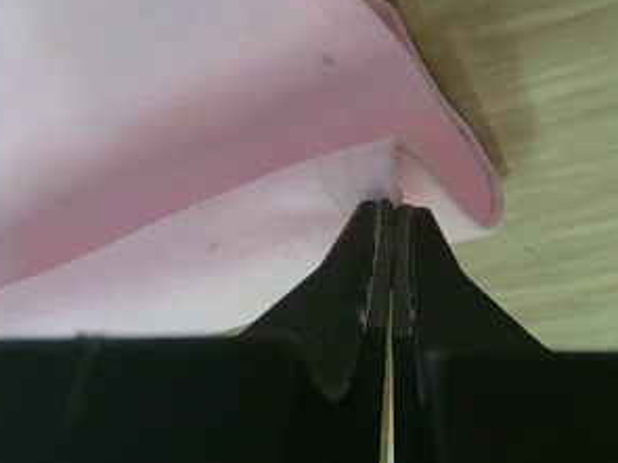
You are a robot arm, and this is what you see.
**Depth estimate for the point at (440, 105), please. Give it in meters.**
0.186 m

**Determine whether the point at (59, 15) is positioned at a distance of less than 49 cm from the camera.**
Yes

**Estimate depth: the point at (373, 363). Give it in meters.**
0.083 m

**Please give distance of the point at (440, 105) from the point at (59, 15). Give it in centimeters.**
10.5 cm

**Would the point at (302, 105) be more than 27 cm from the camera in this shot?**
No

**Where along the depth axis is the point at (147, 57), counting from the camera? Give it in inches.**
8.5 in

